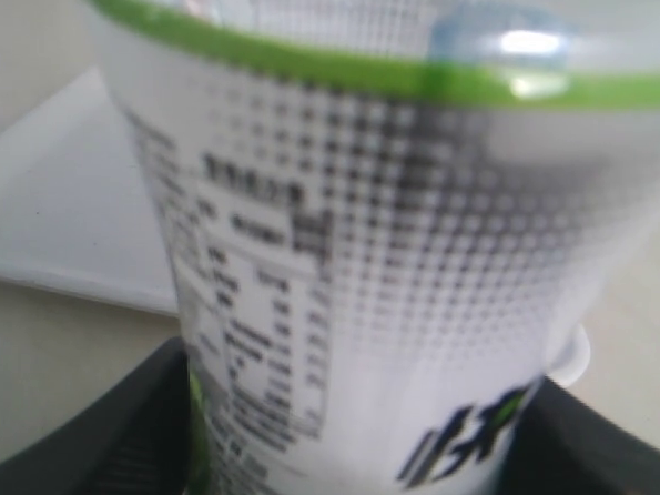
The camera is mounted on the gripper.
Prompt: Is the surface at <391, 392> further away from the camera than the surface at <3, 316>?
Response: no

Prompt: If you measured straight from the surface at <391, 392> to the surface at <3, 316> with a ruler, what would you get? Answer in millimetres.
Response: 176 millimeters

Prompt: Let me know the depth of the surface at <136, 317>. Answer in millimetres.
Response: 204 millimeters

Prompt: What distance separates the surface at <643, 319> from the camera? Answer in millimetres.
Response: 257 millimeters

Prompt: How far is the surface at <103, 232> to the surface at <643, 319>? Answer in millimetres.
Response: 246 millimeters

Prompt: Depth to the surface at <94, 200>, please. Answer in millimetres.
Response: 247 millimeters

Prompt: Please tell me the depth of the surface at <103, 232> as seen from the camera. Answer in millimetres.
Response: 233 millimeters

